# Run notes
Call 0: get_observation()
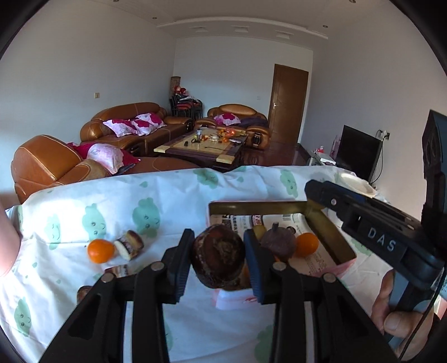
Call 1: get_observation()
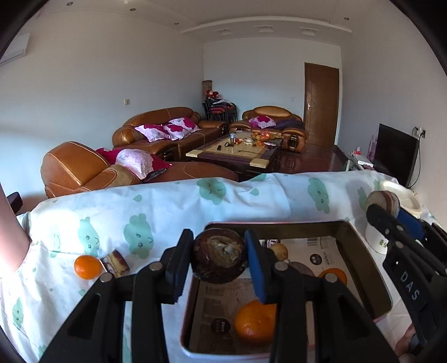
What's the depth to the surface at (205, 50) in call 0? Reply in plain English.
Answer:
The depth of the surface at (205, 50) in call 0 is 129.6 in.
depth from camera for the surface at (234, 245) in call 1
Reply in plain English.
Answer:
The photo places the surface at (234, 245) in call 1 at a depth of 4.0 in.
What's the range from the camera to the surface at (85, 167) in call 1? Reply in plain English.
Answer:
Measured from the camera, the surface at (85, 167) in call 1 is 32.8 in away.
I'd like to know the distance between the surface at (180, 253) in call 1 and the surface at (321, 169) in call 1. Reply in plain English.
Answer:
The actual distance between the surface at (180, 253) in call 1 and the surface at (321, 169) in call 1 is close to 120.8 in.
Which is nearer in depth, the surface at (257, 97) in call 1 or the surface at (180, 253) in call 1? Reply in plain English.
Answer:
For the surface at (257, 97) in call 1 versus the surface at (180, 253) in call 1, closer to the camera is the surface at (180, 253) in call 1.
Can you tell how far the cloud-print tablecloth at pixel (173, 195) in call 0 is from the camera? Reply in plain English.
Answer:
The distance from the camera to the cloud-print tablecloth at pixel (173, 195) in call 0 is 10.5 in.
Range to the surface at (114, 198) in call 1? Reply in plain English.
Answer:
The camera sees the surface at (114, 198) in call 1 at a depth of 8.9 in.
